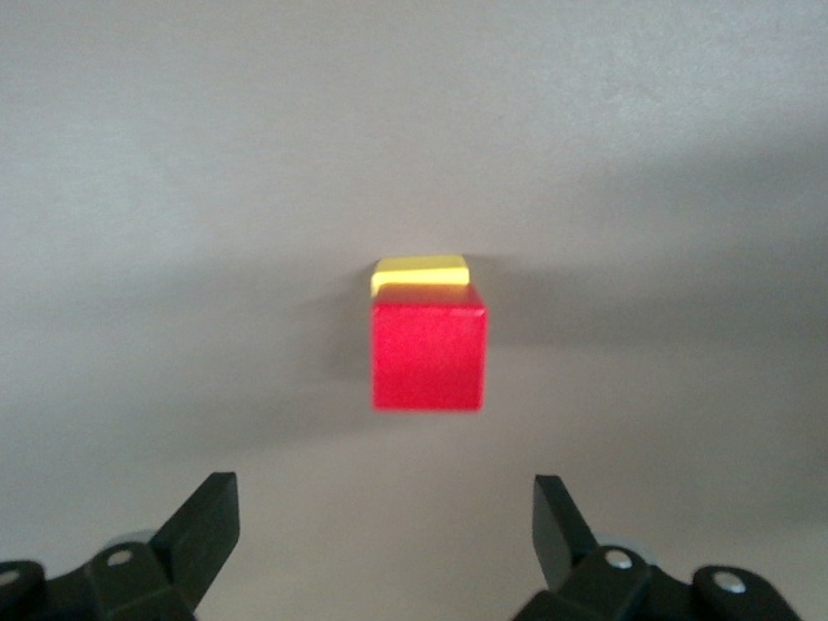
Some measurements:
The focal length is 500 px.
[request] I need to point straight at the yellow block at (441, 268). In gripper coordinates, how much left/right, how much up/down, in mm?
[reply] right: 23 millimetres, up: 78 millimetres
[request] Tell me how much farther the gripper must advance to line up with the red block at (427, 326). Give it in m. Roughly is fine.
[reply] 0.05 metres
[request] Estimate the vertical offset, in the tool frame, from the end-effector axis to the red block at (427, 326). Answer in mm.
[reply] up: 53 millimetres
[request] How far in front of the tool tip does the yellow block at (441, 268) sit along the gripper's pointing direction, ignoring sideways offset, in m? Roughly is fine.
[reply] 0.11 metres
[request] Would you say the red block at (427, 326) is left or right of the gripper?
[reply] right
